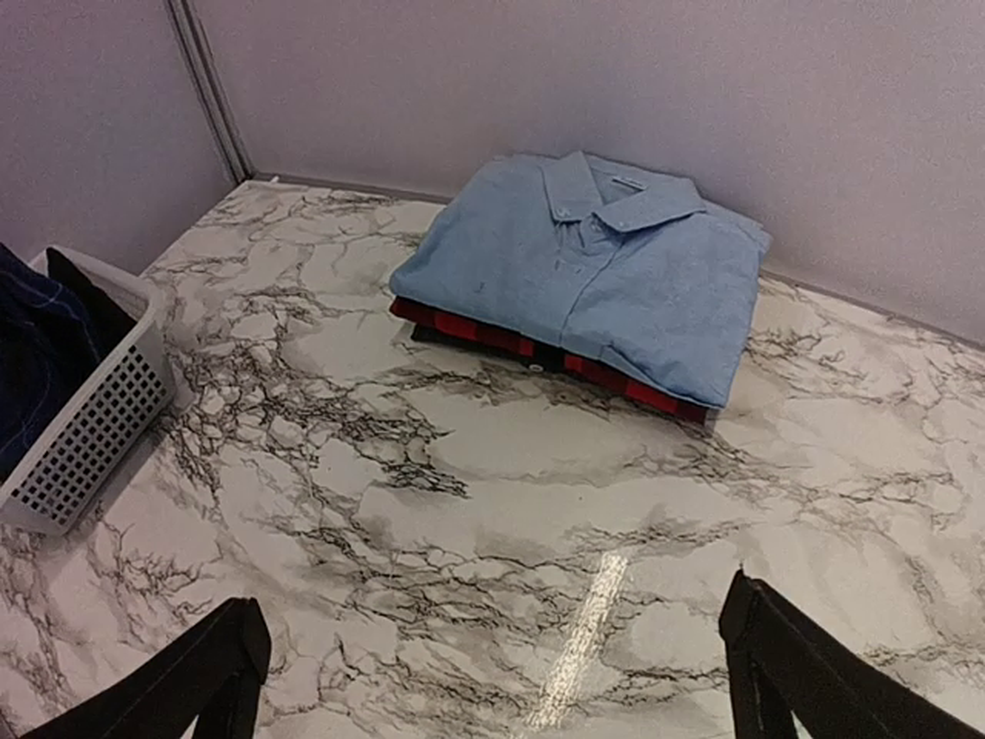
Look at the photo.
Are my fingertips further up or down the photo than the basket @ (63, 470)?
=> Down
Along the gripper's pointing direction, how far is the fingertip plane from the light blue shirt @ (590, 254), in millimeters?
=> 341
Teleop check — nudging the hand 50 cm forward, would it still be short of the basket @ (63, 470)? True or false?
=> False
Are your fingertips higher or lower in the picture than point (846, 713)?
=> Higher
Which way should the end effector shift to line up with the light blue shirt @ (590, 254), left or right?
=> right
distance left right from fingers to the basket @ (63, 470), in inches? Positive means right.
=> -13
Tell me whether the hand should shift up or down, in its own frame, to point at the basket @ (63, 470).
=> down
